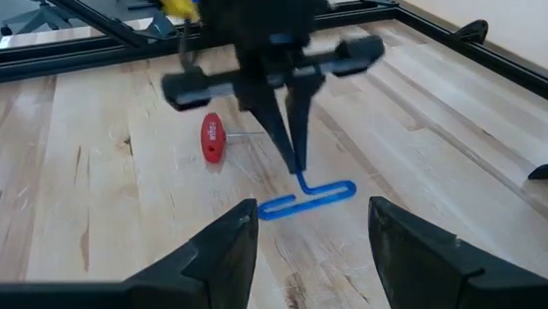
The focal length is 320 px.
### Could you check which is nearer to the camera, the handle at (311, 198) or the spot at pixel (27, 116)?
The handle at (311, 198)

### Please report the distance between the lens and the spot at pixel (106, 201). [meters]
Approximately 0.309 meters

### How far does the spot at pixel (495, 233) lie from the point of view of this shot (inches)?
Approximately 10.8 inches

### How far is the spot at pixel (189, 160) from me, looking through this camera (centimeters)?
Approximately 35.0 centimeters

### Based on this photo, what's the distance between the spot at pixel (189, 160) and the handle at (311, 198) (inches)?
Approximately 5.4 inches

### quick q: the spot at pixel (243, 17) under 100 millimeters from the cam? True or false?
False

